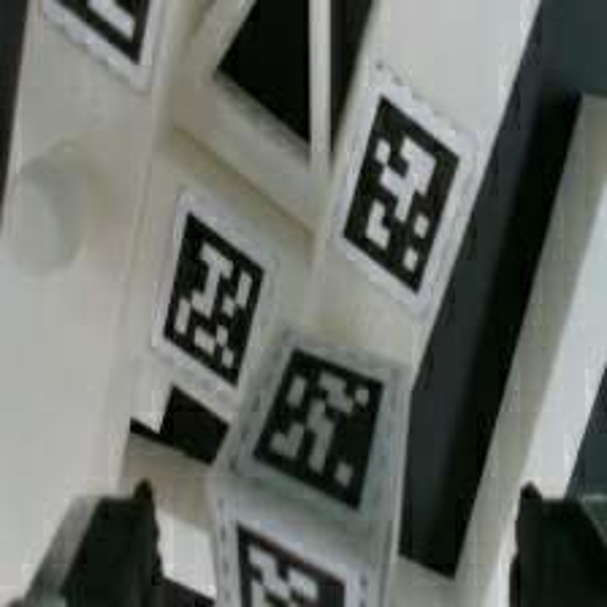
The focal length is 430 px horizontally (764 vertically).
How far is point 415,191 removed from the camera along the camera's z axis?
99 millimetres

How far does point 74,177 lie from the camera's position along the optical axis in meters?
0.095

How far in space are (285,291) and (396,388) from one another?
3.1cm

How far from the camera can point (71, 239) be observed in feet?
0.307

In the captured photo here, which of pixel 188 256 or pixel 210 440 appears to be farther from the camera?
pixel 210 440

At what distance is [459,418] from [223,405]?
0.145 m

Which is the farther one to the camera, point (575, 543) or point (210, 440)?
point (210, 440)

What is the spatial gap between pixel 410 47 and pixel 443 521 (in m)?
0.172

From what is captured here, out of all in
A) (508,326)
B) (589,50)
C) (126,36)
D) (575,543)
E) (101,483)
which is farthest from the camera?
(508,326)

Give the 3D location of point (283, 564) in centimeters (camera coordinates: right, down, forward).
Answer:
(-0.4, 2.6, 7.4)

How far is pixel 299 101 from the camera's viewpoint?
0.626ft

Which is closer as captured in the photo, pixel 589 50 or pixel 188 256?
pixel 188 256

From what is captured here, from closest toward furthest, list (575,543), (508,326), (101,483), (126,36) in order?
(575,543)
(126,36)
(101,483)
(508,326)

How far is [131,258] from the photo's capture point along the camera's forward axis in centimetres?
10.3

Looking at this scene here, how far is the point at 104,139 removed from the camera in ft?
0.322

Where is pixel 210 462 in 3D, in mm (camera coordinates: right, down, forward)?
(-52, 48, 226)

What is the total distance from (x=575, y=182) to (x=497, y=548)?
9.8 centimetres

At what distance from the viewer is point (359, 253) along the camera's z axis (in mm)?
102

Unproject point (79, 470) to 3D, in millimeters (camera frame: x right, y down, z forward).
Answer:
(-60, 26, 114)

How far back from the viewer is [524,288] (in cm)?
20.1

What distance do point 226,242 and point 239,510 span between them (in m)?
0.040

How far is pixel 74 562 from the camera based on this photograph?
6.8 cm

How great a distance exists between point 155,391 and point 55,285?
86 millimetres
